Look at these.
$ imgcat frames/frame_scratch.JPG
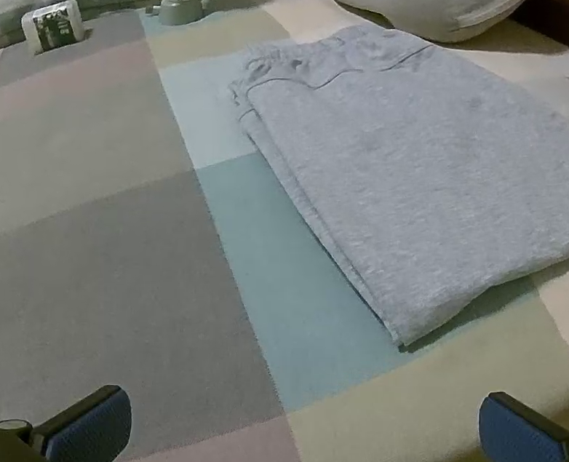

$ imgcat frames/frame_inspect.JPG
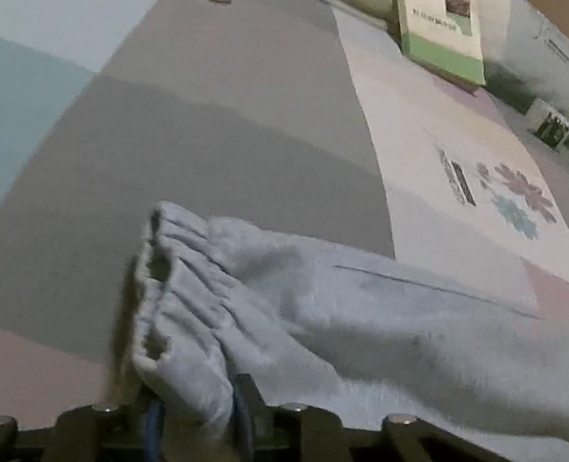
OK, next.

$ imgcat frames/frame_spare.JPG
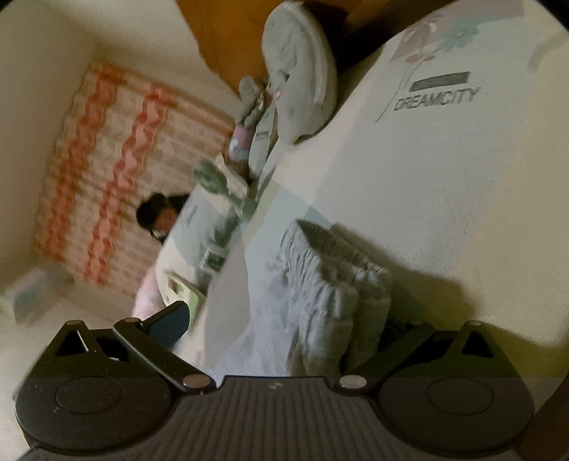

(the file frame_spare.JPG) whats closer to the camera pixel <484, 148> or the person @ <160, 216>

Pixel <484, 148>

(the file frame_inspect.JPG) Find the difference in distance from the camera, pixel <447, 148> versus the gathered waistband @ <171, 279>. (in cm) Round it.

Approx. 37 cm

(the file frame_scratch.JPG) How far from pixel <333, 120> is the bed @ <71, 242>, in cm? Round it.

Approx. 23 cm

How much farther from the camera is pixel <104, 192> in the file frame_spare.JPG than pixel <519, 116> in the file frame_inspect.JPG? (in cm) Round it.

142 cm

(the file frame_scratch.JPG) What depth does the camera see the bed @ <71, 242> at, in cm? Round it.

Approx. 40 cm

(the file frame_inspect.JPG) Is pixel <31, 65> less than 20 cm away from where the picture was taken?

No

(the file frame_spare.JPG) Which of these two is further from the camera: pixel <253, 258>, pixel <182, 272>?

Pixel <182, 272>

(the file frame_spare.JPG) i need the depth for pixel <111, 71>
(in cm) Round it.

Approx. 189 cm

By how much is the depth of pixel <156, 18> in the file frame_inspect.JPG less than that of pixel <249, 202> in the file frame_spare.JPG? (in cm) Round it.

26 cm

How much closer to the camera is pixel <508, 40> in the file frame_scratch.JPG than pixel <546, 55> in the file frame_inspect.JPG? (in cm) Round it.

31 cm

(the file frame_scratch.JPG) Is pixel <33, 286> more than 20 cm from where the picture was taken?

Yes

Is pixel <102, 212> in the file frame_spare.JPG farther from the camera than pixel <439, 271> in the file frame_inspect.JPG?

Yes

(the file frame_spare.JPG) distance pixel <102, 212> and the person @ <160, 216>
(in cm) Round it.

Approx. 162 cm

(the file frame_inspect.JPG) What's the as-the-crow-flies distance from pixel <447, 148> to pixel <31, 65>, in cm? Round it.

Approx. 45 cm

